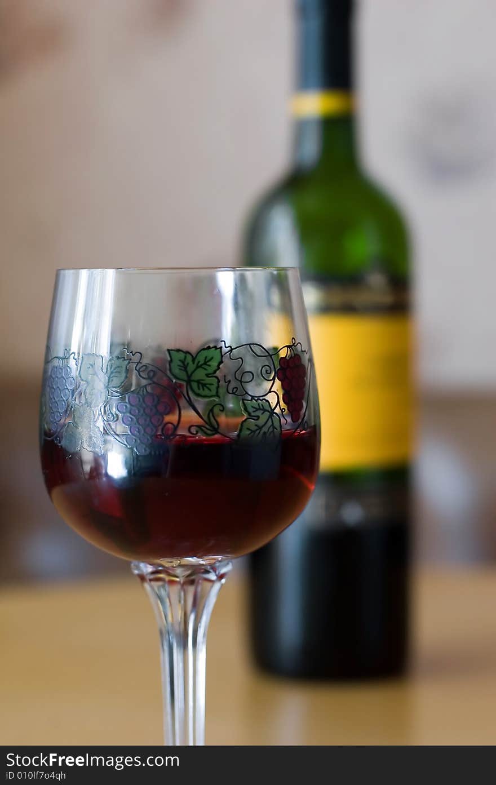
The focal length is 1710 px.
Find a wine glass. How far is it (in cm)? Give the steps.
Position in the image: (178, 437)
Endpoints: (174, 271), (186, 743)
Size in pixels = √((186 − 174)² + (743 − 271)²) = 472 px
Actual size ≈ 13.7 cm
Distance from the camera = focal length × actual size / size in pixels = 1710 × 13.7 / 472 = 49.6 cm
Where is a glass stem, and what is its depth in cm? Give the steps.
Position in the image: (184, 639)
Endpoints: (182, 564), (184, 745)
Size in pixels = √((184 − 182)² + (745 − 564)²) = 181 px
Actual size ≈ 5.4 cm
Distance from the camera = focal length × actual size / size in pixels = 1710 × 5.4 / 181 = 51.0 cm
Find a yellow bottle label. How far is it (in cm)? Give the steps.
Position in the image: (363, 387)
Endpoints: (359, 315), (368, 465)
Size in pixels = √((368 − 359)² + (465 − 315)²) = 150 px
Actual size ≈ 6.0 cm
Distance from the camera = focal length × actual size / size in pixels = 1710 × 6.0 / 150 = 68.4 cm
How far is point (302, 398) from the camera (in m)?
0.514
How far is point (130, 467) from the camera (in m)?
0.495
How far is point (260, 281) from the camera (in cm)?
50.0
